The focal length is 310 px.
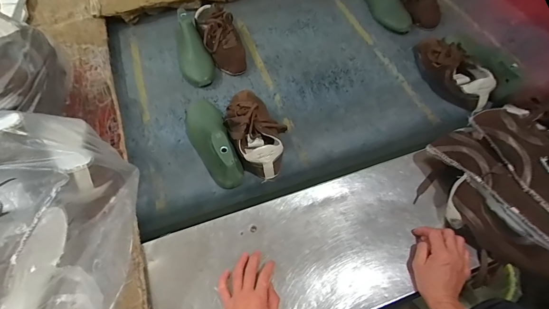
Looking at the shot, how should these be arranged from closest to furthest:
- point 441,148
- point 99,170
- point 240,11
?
point 99,170, point 441,148, point 240,11

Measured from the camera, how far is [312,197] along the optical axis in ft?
1.991

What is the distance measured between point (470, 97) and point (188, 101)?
2.184 ft

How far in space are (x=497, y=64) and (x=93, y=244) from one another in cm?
89.0

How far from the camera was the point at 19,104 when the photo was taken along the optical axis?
23.59 inches

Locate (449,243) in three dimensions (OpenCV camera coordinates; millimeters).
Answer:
(286, 145, 512)

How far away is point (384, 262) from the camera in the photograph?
0.545 meters

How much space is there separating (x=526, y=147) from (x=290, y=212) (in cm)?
39.8

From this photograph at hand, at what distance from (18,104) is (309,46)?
0.678m

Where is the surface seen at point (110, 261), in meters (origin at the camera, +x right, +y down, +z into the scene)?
(-0.277, 0.180, 0.532)

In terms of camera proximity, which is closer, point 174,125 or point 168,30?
point 174,125

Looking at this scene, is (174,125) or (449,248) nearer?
(449,248)

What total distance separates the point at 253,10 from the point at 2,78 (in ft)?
2.168

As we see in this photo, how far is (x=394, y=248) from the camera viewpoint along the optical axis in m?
0.557

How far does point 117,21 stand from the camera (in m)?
0.954

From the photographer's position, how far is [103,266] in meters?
0.526

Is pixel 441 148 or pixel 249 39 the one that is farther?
pixel 249 39

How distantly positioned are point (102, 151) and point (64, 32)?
0.541m

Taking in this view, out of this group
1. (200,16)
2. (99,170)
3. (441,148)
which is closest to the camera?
(99,170)

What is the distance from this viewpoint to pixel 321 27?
900mm

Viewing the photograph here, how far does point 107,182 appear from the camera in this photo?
1.668 ft

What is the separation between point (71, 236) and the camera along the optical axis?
501mm

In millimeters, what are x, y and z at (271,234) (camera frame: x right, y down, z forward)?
(-5, 147, 579)
